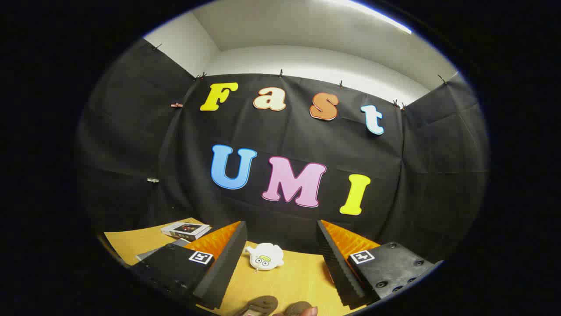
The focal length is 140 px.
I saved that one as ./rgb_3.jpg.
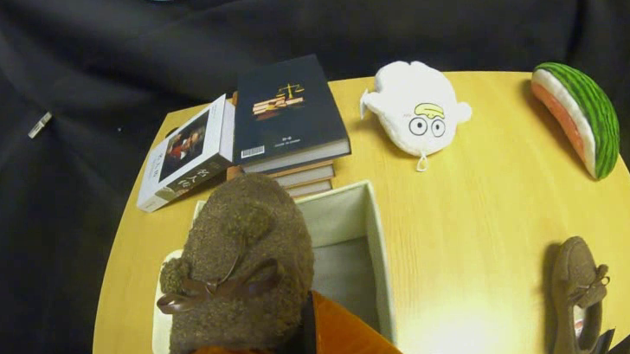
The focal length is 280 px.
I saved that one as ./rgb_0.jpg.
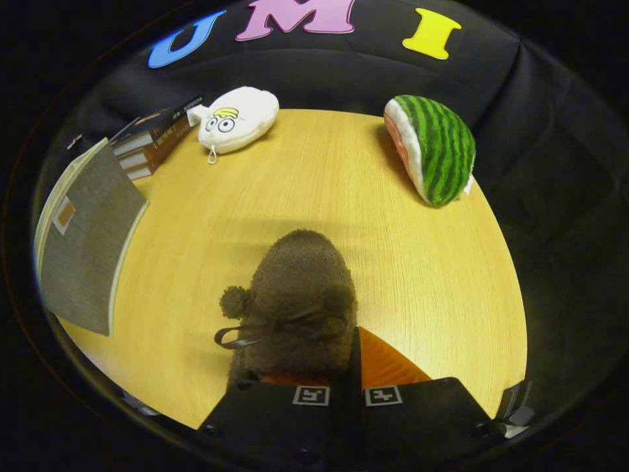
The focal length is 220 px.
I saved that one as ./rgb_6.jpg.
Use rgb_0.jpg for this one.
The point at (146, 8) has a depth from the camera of 478 mm.
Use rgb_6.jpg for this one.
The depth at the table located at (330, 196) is 306 mm.
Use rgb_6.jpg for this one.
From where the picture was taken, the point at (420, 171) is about 267 mm away.
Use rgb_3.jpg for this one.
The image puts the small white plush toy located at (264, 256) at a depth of 495 mm.
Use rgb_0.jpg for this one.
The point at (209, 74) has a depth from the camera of 677 mm.
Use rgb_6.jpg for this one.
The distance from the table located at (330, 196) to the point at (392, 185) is 108 mm.
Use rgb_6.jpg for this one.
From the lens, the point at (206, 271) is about 239 mm away.
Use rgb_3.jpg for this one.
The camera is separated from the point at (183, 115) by 966 mm.
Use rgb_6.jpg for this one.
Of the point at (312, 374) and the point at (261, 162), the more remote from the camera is the point at (261, 162).
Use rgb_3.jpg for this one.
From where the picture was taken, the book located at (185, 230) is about 541 mm away.
